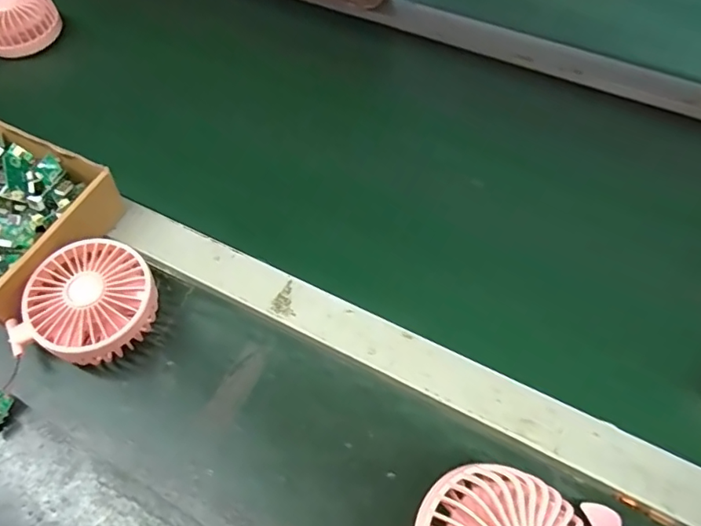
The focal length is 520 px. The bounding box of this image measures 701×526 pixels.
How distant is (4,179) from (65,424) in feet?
0.66

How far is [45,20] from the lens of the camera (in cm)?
53.8

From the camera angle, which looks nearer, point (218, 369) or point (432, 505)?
point (432, 505)

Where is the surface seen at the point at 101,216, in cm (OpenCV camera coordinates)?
(-20.2, -3.8, 40.4)

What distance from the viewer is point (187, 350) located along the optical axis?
0.38 meters

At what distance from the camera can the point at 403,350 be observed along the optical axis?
391mm

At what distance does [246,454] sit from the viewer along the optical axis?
1.132ft

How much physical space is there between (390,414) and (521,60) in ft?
1.33

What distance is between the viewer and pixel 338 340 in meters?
0.39

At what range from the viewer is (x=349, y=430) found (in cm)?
36.2

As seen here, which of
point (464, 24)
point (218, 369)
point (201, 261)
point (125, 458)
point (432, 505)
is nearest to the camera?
point (432, 505)

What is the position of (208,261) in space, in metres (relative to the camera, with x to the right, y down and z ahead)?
(-0.115, -0.001, 0.412)

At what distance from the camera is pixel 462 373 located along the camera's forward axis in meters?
0.38

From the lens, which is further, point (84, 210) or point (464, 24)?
point (464, 24)

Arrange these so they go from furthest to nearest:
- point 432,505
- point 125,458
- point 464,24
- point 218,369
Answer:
1. point 464,24
2. point 218,369
3. point 125,458
4. point 432,505

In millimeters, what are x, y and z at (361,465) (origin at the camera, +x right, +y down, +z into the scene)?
(6, 134, 354)

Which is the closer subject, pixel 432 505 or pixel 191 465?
pixel 432 505

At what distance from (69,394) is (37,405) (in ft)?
0.08

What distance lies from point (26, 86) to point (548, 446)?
0.63 metres

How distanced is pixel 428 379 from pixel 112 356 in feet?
0.75

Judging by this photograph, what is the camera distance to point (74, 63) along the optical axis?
0.59 metres

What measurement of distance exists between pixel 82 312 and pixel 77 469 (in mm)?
103

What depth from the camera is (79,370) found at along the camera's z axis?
14.19 inches
